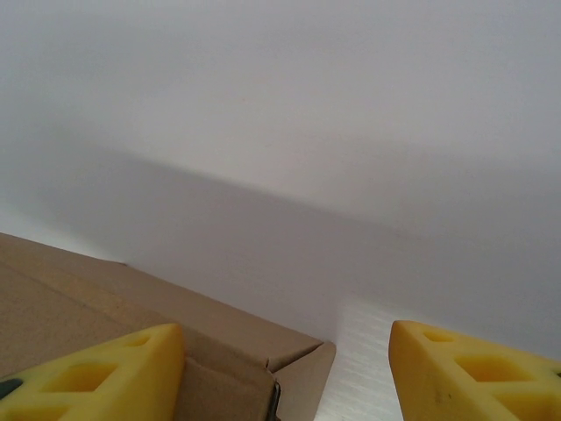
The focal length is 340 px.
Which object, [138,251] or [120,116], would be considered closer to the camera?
[138,251]

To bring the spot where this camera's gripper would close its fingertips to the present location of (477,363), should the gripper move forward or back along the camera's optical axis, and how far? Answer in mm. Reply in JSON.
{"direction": "back", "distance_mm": 22}

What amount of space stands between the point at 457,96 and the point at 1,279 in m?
0.236

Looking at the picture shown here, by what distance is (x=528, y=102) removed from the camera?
184 millimetres

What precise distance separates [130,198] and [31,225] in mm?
89

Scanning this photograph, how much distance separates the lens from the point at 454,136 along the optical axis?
0.624ft

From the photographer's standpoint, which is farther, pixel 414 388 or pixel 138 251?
pixel 138 251

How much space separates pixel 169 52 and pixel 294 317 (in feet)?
0.726

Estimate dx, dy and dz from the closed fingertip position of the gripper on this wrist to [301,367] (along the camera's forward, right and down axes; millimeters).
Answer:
(15, 5, 14)

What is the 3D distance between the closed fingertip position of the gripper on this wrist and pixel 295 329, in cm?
9.7

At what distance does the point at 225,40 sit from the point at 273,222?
0.484ft

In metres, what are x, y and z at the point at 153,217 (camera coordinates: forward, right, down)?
(0.231, -0.087, 0.005)

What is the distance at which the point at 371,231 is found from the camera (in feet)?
0.621

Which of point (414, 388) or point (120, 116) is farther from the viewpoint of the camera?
point (120, 116)

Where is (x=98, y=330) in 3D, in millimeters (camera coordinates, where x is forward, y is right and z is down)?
(107, -58, 38)

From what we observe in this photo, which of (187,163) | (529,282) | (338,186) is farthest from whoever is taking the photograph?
(187,163)

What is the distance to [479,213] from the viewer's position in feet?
0.579

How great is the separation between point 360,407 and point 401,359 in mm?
102

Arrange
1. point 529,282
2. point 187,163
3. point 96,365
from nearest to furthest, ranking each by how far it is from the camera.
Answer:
point 96,365
point 529,282
point 187,163

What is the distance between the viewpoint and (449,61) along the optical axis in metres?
0.203

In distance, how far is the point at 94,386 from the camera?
0.072m

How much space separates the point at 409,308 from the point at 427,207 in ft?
0.178

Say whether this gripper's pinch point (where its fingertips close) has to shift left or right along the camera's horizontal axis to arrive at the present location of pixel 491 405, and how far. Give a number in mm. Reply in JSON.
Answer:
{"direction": "right", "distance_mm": 33}

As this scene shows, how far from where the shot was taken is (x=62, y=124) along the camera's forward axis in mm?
280

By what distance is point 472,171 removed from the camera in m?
0.183

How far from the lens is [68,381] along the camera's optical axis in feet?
0.224

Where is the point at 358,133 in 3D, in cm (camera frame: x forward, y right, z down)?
(20.6, 4.6, -4.6)
